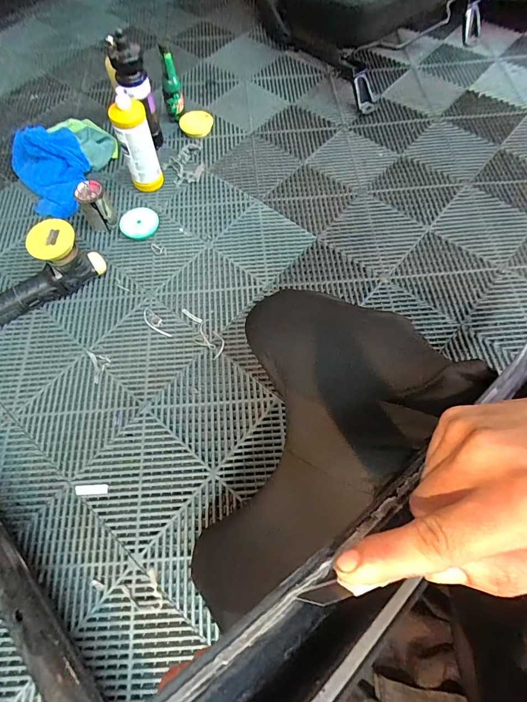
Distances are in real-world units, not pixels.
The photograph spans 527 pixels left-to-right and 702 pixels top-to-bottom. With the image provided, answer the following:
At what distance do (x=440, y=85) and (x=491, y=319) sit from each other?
0.826 m

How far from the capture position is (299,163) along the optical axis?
1024mm

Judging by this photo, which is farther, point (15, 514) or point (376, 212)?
point (376, 212)

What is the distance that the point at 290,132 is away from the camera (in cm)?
105.4

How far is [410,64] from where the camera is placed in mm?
1191

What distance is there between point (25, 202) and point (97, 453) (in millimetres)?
740

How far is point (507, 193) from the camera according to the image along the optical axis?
0.962 meters

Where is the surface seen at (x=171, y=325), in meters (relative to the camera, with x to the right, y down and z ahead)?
(-0.212, -0.057, 0.811)

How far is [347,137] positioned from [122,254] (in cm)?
72.1

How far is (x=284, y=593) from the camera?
0.524 feet

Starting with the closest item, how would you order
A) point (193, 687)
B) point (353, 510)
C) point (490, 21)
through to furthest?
1. point (193, 687)
2. point (353, 510)
3. point (490, 21)

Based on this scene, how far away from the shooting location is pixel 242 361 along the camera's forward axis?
781mm

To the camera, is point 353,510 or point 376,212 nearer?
point 353,510

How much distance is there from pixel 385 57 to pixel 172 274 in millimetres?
1012

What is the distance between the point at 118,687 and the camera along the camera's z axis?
53.9cm

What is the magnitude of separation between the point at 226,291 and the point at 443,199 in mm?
607

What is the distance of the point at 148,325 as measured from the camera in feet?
2.639

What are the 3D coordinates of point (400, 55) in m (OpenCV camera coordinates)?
(0.421, -0.912, 1.145)

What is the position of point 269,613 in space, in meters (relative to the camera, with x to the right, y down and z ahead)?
(0.002, 0.112, 0.151)

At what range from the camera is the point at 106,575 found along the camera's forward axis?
1.988 ft

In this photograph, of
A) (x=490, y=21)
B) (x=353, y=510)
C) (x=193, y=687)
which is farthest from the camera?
(x=490, y=21)

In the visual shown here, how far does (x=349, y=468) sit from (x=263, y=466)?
290 mm

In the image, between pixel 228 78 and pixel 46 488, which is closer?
pixel 46 488
